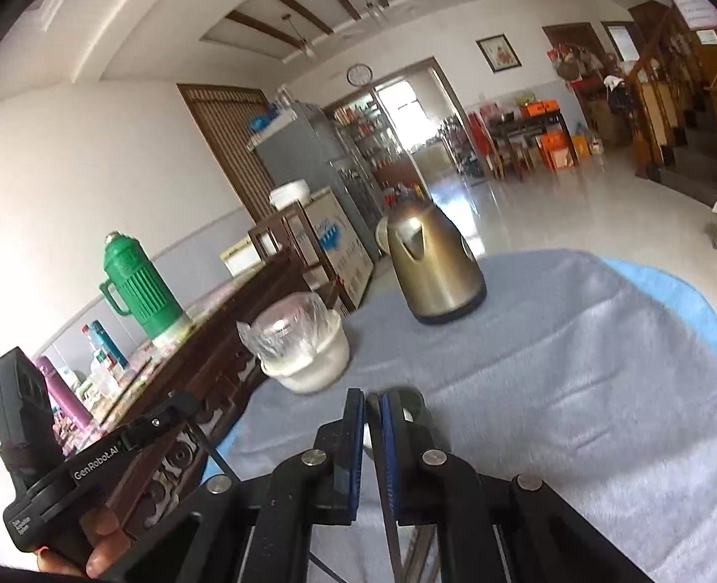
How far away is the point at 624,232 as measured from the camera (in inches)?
53.41

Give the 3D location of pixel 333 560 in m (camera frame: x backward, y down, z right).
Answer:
(-0.236, 0.286, -0.030)

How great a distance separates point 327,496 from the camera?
0.214 feet

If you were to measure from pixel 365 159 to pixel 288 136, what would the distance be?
1842mm

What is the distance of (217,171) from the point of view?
226.7cm

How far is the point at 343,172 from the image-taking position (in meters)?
2.948

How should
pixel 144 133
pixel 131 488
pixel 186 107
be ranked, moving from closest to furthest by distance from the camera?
1. pixel 131 488
2. pixel 144 133
3. pixel 186 107

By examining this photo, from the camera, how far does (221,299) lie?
29.93 inches

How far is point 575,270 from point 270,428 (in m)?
0.623

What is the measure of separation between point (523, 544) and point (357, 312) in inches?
28.12

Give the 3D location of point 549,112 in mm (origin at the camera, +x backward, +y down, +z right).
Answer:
(-2686, -2192, 2217)

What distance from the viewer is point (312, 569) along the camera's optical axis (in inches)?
9.14

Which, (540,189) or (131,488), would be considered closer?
(131,488)

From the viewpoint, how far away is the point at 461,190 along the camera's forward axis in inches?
157.50

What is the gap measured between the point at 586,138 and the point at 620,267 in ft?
13.600

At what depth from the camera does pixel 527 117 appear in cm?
287.8

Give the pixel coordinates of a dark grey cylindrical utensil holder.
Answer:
(410, 398)

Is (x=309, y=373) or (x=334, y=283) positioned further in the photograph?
(x=334, y=283)
